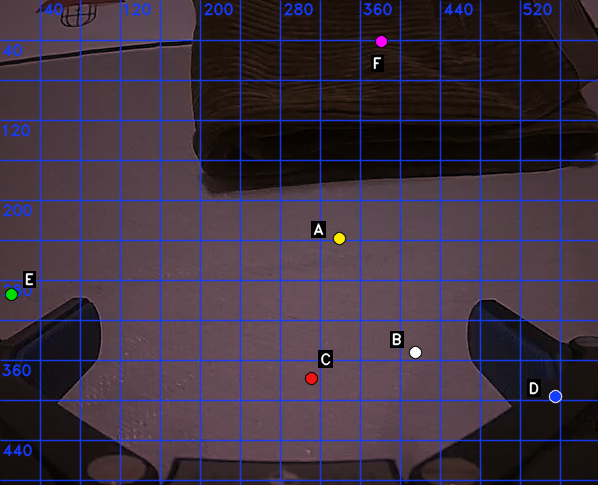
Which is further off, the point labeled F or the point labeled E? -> point labeled F
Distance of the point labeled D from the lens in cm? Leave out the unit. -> 7.9
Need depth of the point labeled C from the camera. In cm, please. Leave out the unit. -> 33.1
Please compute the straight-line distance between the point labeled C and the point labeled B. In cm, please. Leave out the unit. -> 6.6
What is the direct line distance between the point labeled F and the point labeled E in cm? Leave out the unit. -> 31.4
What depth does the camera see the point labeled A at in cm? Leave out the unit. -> 37.0
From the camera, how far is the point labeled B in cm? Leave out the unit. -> 34.2
